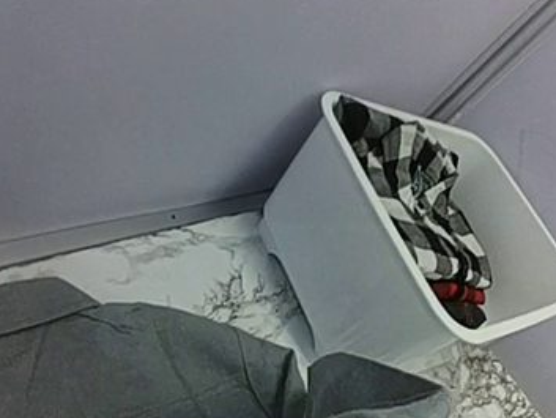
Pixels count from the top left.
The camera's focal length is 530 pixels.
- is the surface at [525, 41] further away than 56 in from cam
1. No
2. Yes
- 1
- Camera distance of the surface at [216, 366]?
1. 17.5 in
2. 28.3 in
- 1
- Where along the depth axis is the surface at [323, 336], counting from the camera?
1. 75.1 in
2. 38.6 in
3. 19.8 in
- 3
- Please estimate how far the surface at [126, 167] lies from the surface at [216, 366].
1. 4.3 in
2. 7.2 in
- 2
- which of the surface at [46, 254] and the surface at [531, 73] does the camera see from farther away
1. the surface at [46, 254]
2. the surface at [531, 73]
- 2
